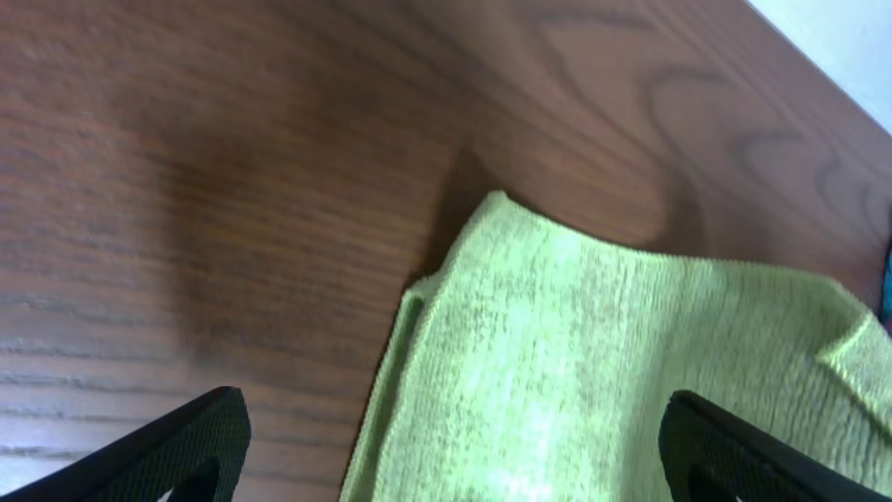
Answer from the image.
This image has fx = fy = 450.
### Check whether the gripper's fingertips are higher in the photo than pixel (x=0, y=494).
yes

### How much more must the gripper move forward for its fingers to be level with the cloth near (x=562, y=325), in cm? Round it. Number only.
12

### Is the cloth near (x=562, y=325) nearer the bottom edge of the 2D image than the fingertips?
no

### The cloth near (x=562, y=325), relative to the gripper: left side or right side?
right

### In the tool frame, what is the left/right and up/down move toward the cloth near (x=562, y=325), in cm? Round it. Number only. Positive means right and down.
6, 7

